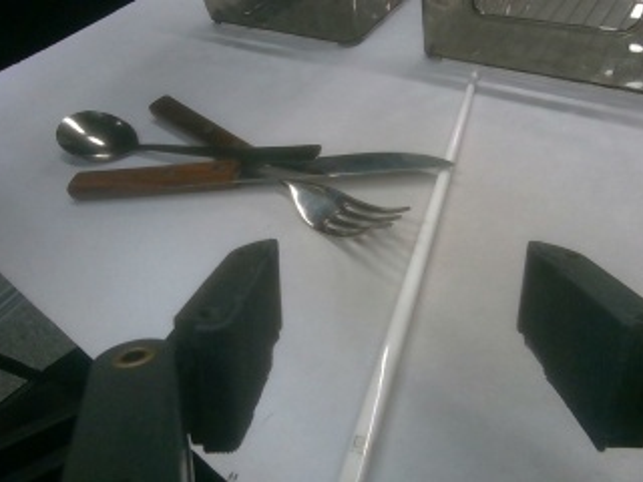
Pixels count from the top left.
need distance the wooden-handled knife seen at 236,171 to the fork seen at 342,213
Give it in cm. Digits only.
6
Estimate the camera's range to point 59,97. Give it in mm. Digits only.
341
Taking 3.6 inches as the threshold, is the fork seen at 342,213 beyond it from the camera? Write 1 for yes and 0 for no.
1
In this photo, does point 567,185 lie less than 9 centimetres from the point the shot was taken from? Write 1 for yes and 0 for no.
0
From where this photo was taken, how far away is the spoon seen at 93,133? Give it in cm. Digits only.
27
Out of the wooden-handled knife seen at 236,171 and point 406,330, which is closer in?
point 406,330
